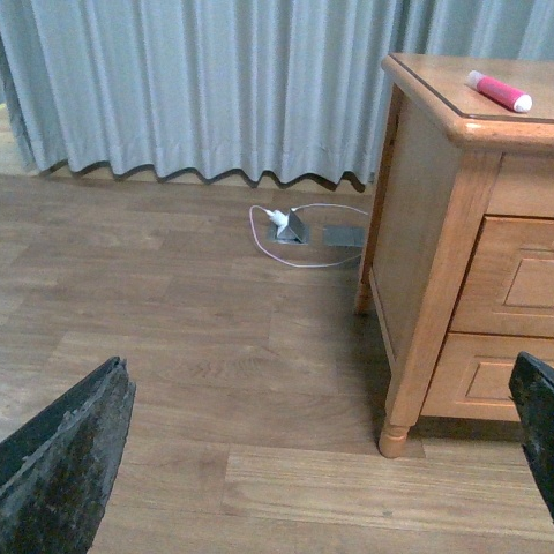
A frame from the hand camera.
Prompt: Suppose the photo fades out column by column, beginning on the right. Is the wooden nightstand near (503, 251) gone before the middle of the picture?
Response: yes

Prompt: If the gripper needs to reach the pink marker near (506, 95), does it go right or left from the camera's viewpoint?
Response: right

